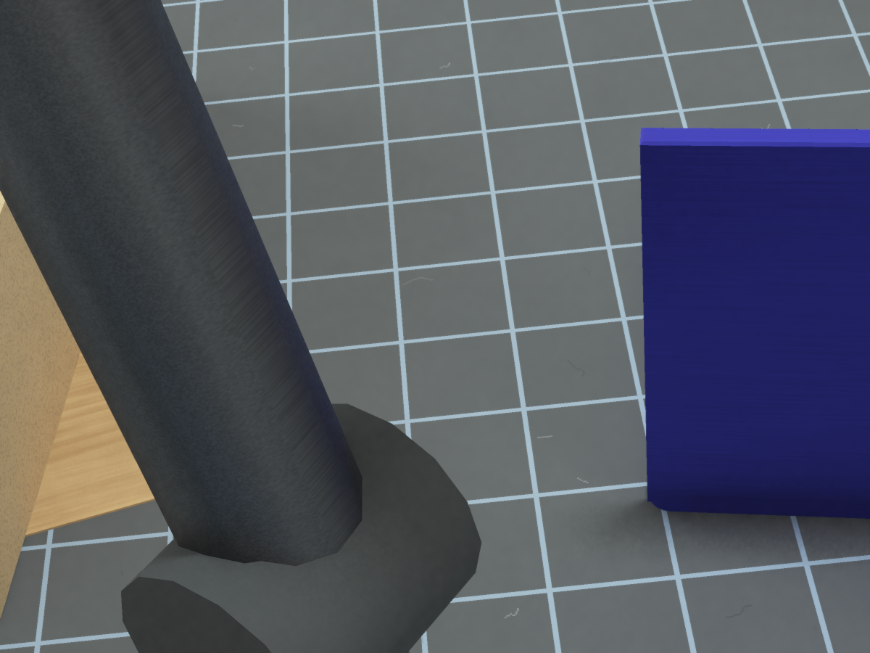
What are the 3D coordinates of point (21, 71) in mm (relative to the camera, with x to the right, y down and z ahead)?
(-92, -57, 419)

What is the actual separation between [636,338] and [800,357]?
18.0cm

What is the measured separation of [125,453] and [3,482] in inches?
2.84

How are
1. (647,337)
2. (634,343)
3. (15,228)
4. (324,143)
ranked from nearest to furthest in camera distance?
(647,337)
(15,228)
(634,343)
(324,143)

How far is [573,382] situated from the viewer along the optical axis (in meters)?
0.859

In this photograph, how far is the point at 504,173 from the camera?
97.7 cm

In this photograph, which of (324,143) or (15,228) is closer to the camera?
(15,228)

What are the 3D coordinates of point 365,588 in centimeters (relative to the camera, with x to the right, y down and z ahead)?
(-1.9, 7.0, 50.5)

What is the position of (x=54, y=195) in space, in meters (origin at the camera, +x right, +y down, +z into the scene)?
(-0.089, -0.030, 0.437)

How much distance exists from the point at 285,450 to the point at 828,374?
29.3cm

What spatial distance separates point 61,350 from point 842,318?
37.2 cm

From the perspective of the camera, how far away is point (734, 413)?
2.411ft

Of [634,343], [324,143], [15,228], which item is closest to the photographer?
[15,228]

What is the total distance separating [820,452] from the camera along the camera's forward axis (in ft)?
2.458

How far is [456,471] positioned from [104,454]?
0.526ft

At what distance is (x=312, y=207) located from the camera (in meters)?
0.969

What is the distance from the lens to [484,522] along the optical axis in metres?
0.801

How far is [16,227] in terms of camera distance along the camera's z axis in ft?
2.653

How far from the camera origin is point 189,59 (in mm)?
1079

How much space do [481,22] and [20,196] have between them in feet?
2.189

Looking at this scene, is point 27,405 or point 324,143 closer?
point 27,405

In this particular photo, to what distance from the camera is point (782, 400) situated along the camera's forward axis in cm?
72.4

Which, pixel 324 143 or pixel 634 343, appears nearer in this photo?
pixel 634 343
